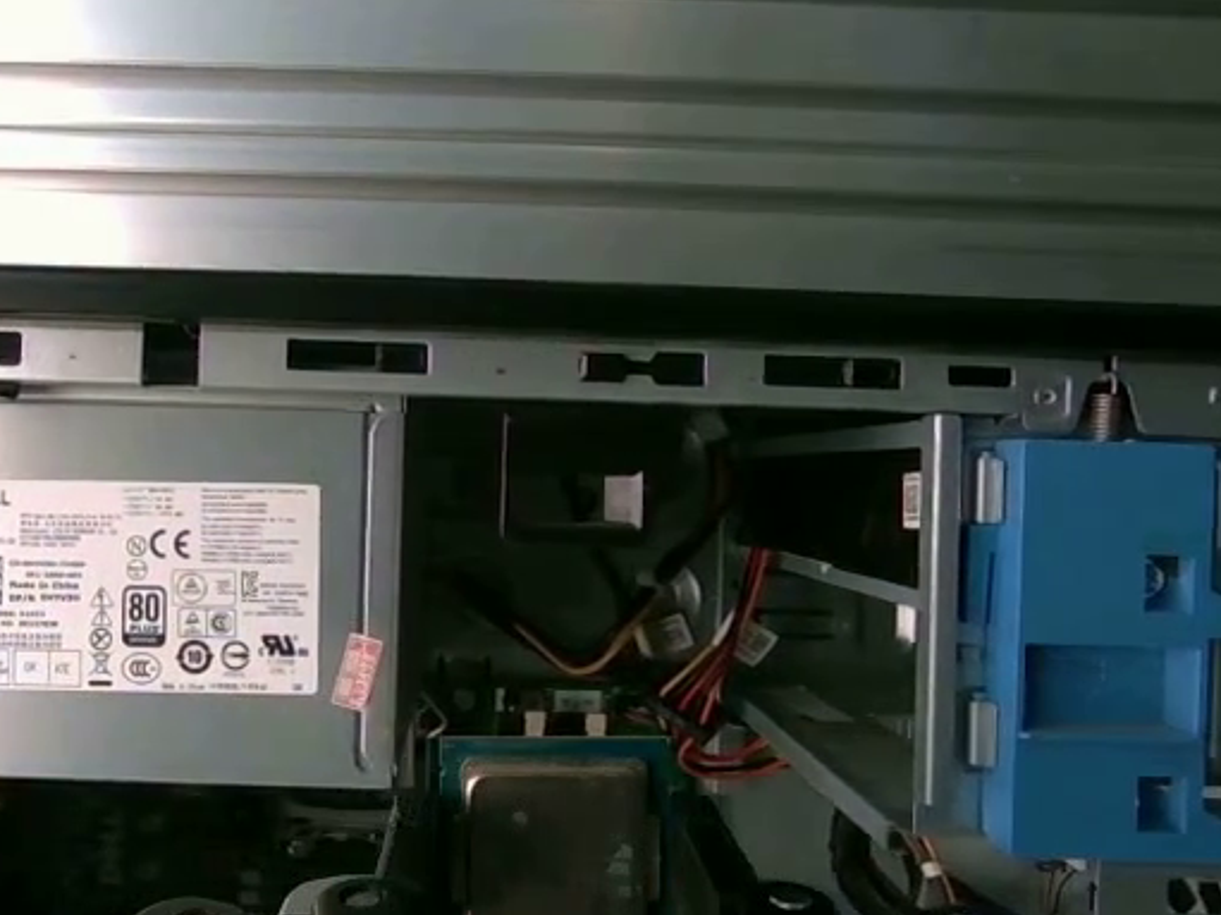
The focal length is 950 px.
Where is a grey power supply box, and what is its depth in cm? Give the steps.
Position in the image: (132, 593)
Edges: (79, 777), (86, 402)
Span in pixels = √((86 - 79)² + (777 - 402)²) = 375 px
True span ≈ 7.6 cm
Depth = focal length × true span / span in pixels = 950 × 7.6 / 375 = 19.3 cm
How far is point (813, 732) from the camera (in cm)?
26.8
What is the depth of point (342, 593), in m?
0.19
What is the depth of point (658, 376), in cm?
18.2
